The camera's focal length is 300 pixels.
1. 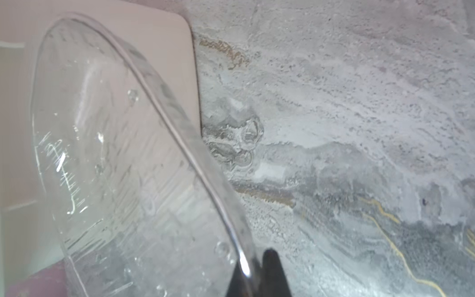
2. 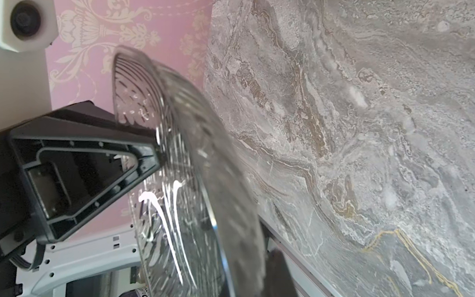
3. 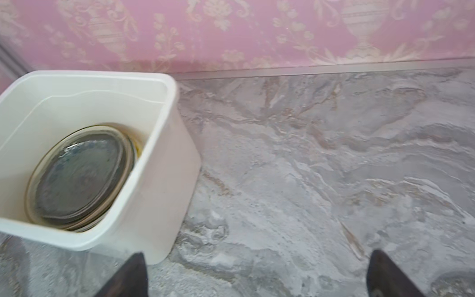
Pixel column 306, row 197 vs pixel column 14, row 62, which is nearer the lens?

It looks like pixel column 306, row 197 is nearer.

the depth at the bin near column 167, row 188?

Roughly 45.1 centimeters from the viewpoint.

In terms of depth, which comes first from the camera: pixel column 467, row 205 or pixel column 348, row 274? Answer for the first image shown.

Pixel column 467, row 205 is closest.

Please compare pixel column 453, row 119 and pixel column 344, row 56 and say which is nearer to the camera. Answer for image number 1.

Pixel column 453, row 119 is nearer the lens.

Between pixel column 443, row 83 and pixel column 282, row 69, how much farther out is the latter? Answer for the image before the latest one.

Looks like 20.1 centimeters.

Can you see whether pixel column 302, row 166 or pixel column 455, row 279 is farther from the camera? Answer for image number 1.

Pixel column 302, row 166 is the more distant one.

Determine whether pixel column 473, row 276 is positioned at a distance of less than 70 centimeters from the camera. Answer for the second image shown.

yes

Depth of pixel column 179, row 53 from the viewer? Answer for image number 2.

Its depth is about 76.7 centimeters.

